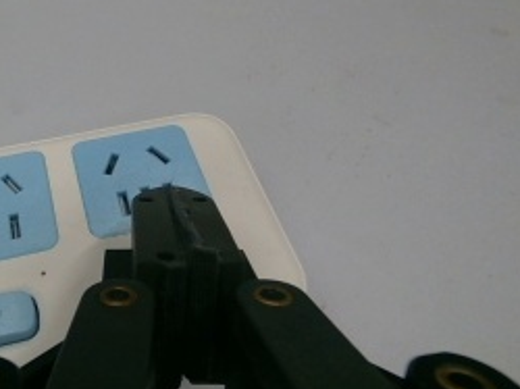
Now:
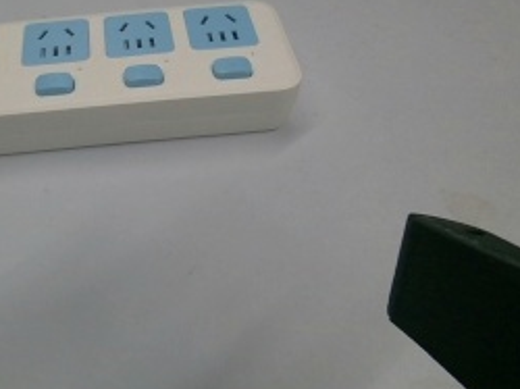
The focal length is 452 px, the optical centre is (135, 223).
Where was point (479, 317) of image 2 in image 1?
on the gripper
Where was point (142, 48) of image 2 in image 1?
out of view
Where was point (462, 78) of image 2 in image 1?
out of view
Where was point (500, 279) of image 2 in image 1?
on the gripper
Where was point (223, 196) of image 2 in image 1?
out of view
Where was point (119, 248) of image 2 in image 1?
out of view
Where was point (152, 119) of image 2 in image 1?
out of view
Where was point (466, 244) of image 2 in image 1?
on the gripper
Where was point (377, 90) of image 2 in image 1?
[411, 243]
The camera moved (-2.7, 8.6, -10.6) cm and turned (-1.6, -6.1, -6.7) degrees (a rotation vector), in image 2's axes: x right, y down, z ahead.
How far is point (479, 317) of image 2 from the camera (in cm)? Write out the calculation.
In image 1: it moves with the camera, so can't triangulate
Depth ~ 7.5 cm
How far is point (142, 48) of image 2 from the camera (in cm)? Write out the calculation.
In image 1: out of view, so can't triangulate
Depth ~ 22.5 cm
